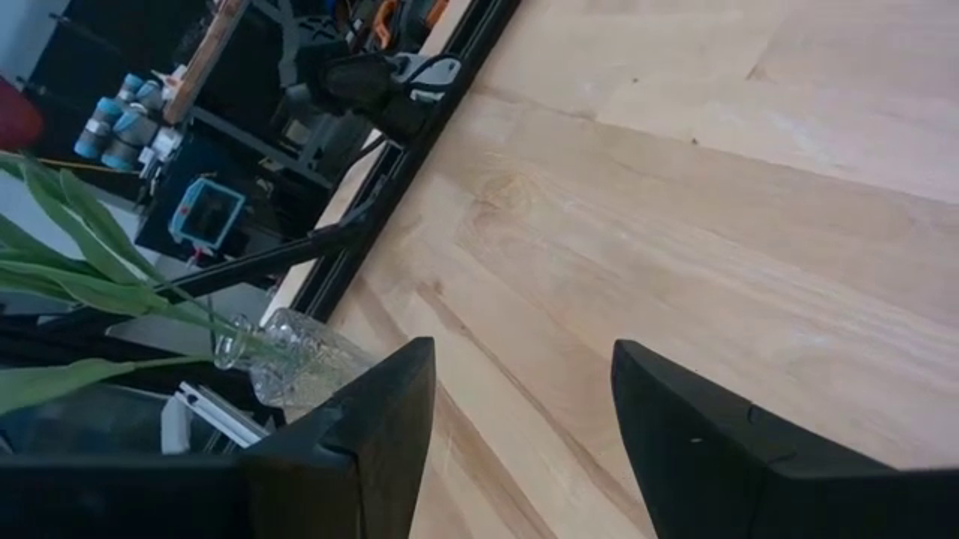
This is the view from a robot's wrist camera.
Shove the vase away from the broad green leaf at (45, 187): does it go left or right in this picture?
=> right
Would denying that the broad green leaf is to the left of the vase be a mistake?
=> yes
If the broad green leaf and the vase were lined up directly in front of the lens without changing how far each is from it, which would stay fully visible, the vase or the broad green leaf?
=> the broad green leaf
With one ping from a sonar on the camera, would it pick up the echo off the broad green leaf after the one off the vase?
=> no
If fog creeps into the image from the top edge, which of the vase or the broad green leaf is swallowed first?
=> the broad green leaf
